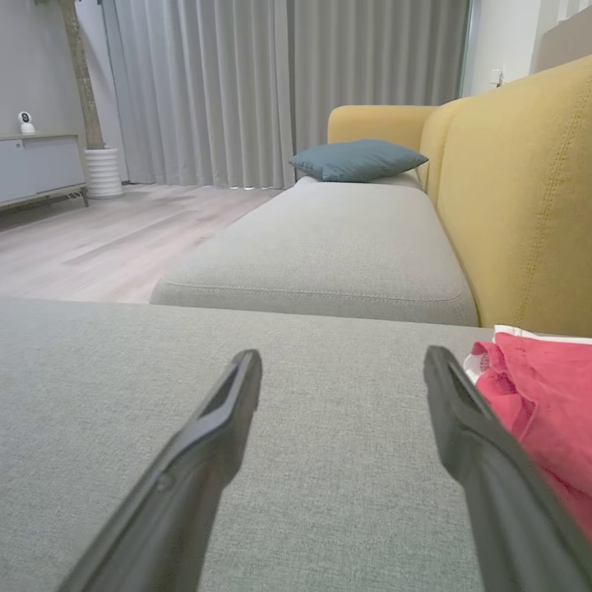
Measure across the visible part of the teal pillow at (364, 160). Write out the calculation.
True span ≈ 53.3 cm
Opposite edges: (298, 169), (418, 153)
Apparent span = √((418 − 298)² + (169 − 153)²) = 121 px
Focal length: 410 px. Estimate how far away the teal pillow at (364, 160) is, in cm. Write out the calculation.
Distance from the camera = focal length × true span / apparent span = 410 × 53.3 / 121 = 180.6 cm
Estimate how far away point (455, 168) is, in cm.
115.7
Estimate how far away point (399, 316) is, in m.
0.638
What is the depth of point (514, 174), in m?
0.572
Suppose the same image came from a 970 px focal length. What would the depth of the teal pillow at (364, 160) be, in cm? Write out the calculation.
Distance from the camera = focal length × true span / apparent span = 970 × 53.3 / 121 = 427.3 cm
